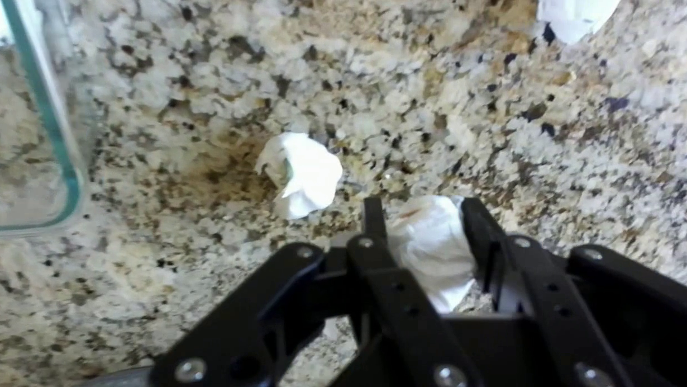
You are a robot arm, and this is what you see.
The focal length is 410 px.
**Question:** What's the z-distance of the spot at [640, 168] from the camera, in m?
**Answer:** ~0.291 m

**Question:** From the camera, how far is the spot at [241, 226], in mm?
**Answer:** ~289 mm

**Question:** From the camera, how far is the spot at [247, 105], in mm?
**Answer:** ~252 mm

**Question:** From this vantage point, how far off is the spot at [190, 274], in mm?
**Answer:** ~304 mm

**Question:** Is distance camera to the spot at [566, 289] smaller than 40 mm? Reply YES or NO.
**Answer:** NO

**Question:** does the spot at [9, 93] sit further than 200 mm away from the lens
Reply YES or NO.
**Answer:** YES

